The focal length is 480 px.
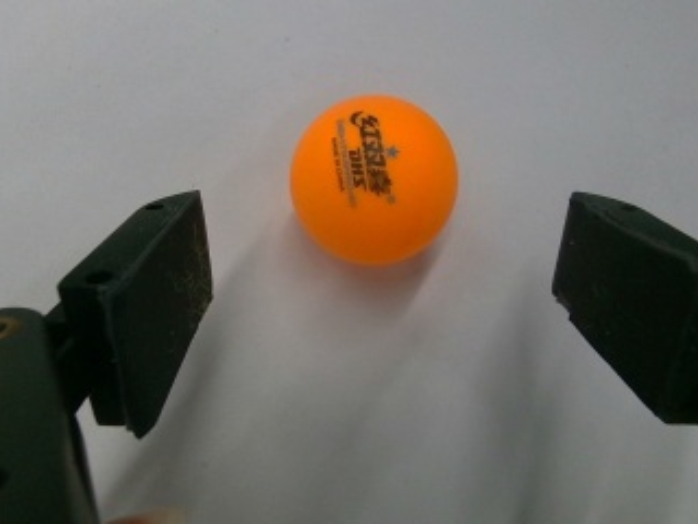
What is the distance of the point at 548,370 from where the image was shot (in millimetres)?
127

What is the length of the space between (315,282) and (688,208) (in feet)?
0.422

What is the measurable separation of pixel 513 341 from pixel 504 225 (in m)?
0.035

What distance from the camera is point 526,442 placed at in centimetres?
11.9

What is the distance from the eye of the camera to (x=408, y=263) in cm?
13.2

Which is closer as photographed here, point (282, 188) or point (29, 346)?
point (29, 346)

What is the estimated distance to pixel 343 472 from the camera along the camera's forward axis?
0.358ft

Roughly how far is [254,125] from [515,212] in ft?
0.274

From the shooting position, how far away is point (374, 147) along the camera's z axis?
96 millimetres

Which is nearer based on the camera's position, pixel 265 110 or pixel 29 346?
pixel 29 346

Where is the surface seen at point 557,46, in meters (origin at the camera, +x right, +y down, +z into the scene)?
(0.078, -0.081, 0.176)

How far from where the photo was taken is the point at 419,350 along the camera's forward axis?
4.84 inches

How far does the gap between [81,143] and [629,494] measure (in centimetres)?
17.1

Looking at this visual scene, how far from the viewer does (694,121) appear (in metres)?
0.173

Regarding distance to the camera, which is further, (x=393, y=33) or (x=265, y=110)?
(x=393, y=33)

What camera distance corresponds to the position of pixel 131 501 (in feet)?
0.329

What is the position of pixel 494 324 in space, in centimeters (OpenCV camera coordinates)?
(4.0, 1.7, 12.9)
